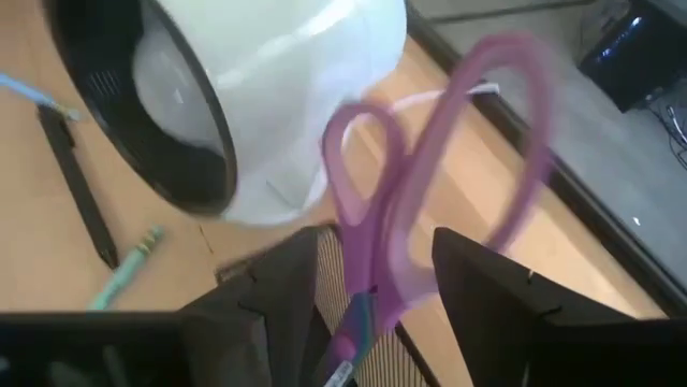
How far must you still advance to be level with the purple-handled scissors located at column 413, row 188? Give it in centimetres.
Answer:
The purple-handled scissors located at column 413, row 188 is 1.0 centimetres ahead.
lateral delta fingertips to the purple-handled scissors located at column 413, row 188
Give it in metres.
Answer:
Close to 0.013 metres right.
